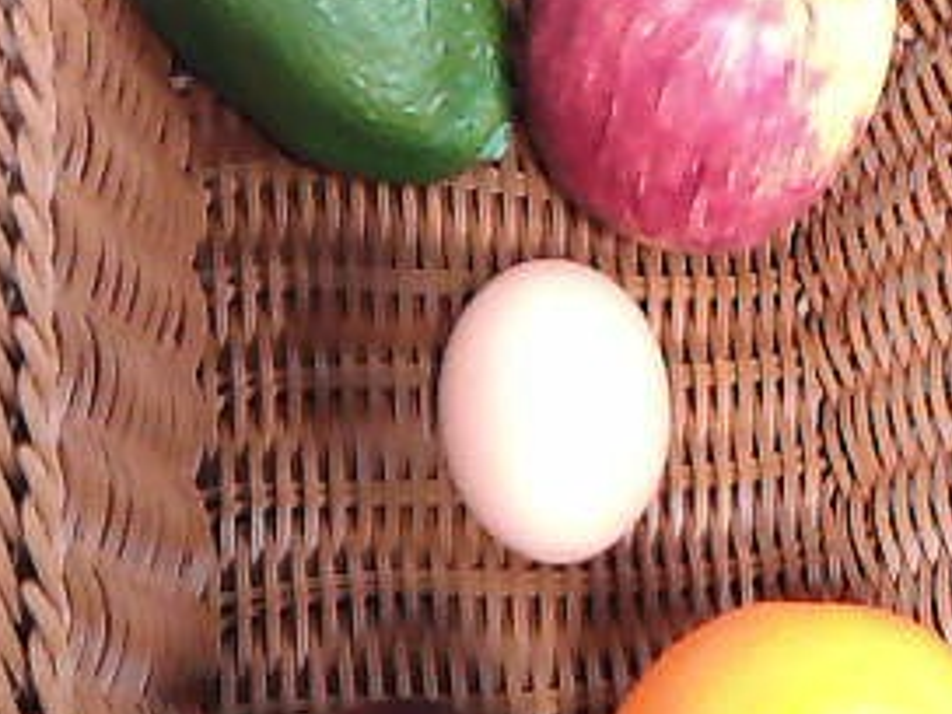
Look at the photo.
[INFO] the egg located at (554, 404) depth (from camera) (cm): 28.8
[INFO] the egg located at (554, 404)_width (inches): 1.7
